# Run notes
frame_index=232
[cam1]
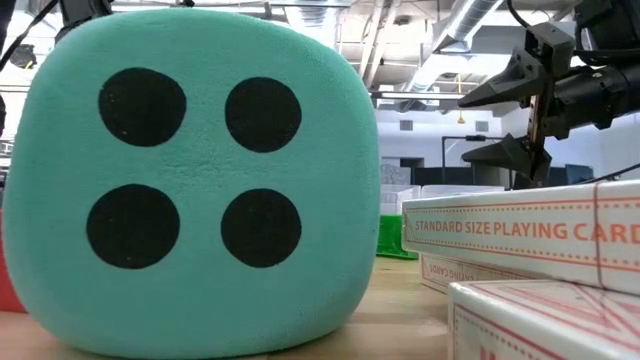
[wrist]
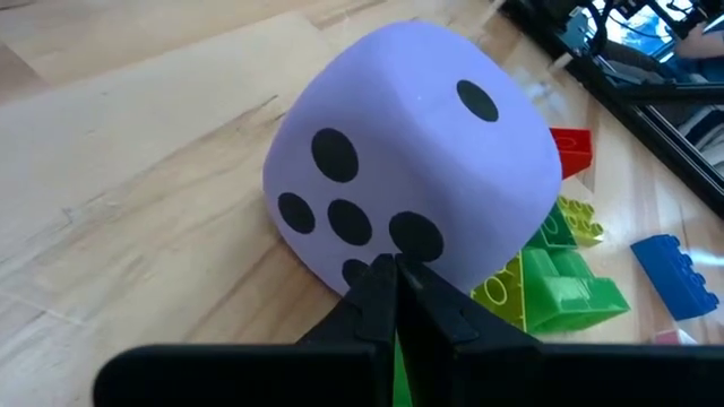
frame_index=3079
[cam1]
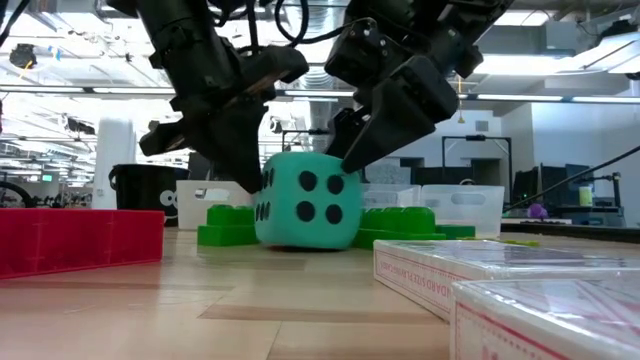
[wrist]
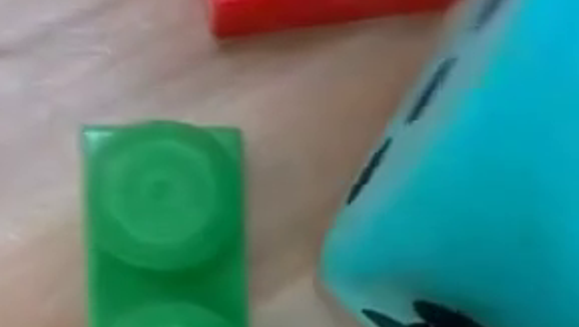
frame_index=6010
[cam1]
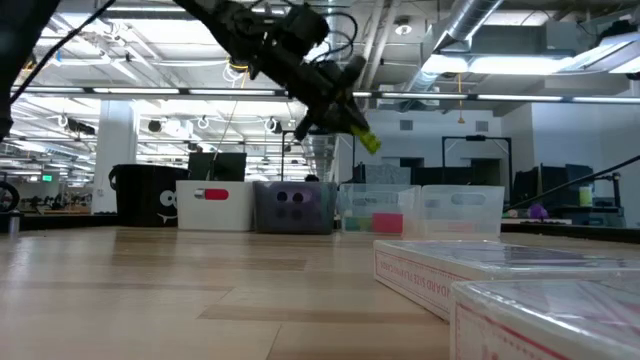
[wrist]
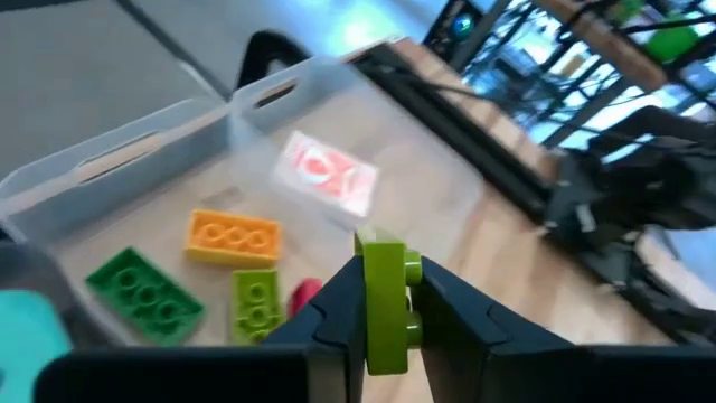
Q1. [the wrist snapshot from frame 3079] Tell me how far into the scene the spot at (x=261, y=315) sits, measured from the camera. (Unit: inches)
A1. roughly 6 inches

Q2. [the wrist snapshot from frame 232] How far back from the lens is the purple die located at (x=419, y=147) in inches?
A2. roughly 4 inches

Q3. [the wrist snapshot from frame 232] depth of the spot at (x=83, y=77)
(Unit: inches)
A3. roughly 6 inches

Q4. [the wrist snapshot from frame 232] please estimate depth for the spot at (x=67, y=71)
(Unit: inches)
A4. roughly 5 inches

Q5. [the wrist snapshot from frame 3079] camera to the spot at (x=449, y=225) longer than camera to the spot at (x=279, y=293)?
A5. no

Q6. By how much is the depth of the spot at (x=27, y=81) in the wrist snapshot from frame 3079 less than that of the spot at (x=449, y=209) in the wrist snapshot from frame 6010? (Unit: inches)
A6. 11 inches

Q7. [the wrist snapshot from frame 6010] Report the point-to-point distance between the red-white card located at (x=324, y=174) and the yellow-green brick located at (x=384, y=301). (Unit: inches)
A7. roughly 10 inches

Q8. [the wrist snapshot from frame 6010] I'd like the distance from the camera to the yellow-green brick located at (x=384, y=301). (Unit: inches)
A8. roughly 3 inches

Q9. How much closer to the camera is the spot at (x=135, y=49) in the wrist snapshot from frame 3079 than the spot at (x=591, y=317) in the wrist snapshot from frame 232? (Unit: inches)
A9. 1 inch

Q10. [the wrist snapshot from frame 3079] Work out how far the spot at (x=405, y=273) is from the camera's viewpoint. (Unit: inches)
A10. roughly 4 inches

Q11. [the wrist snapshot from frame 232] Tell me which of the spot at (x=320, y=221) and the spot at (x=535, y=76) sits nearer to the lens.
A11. the spot at (x=320, y=221)

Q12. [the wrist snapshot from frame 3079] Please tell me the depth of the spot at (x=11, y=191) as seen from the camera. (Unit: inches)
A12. roughly 6 inches

